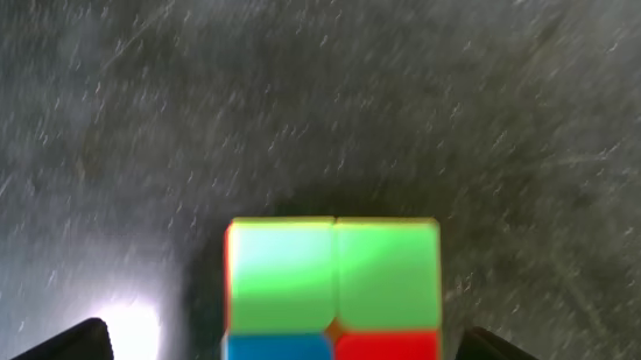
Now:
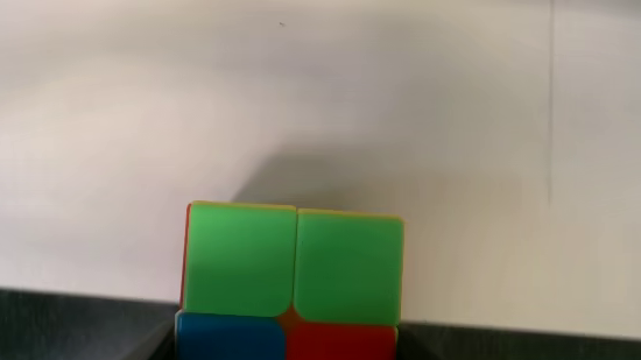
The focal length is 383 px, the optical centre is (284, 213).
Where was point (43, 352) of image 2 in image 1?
out of view
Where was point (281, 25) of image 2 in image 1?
out of view
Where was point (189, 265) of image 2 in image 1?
moved
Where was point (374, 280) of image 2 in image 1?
moved
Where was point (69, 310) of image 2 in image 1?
out of view
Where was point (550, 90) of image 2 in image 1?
out of view
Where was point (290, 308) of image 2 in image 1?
moved
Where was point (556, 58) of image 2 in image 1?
out of view
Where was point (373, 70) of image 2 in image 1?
out of view
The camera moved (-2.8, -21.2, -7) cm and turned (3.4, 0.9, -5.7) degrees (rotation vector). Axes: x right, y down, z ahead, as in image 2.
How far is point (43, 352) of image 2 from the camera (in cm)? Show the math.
Same point in image 1: out of view, so can't triangulate
Depth by eye ≈ 21.5 cm
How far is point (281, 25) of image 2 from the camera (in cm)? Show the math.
Same point in image 1: out of view, so can't triangulate
Depth by eye ≈ 15.7 cm
